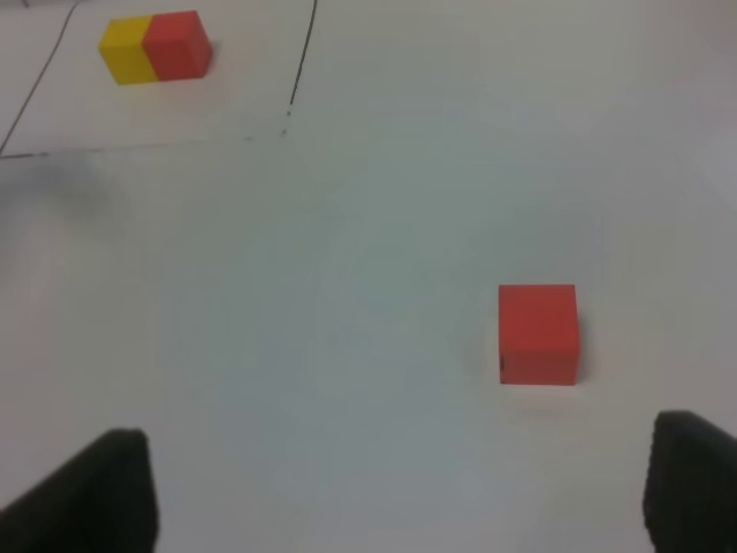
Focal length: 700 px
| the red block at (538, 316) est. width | 39 mm. |
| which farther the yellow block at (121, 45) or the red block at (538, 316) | The yellow block. |
